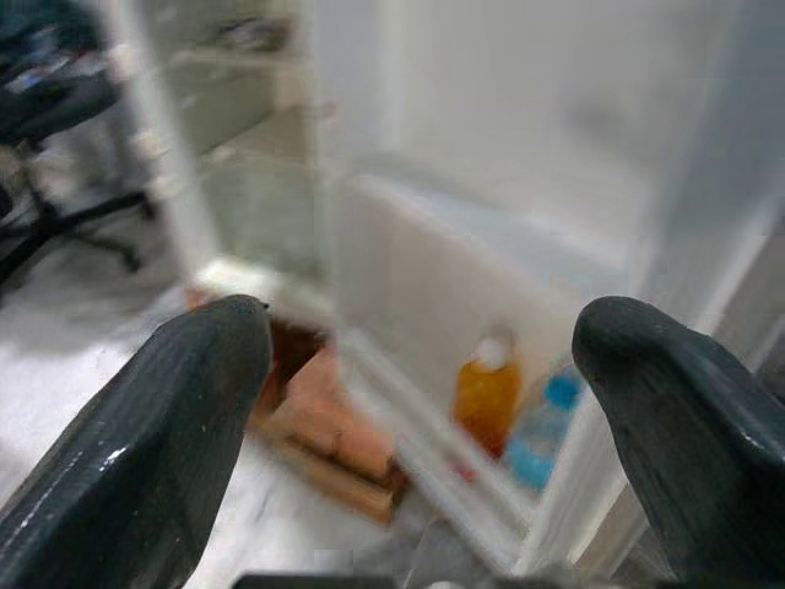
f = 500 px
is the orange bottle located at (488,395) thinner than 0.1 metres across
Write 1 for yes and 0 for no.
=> 1
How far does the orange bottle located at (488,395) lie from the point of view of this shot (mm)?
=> around 515 millimetres
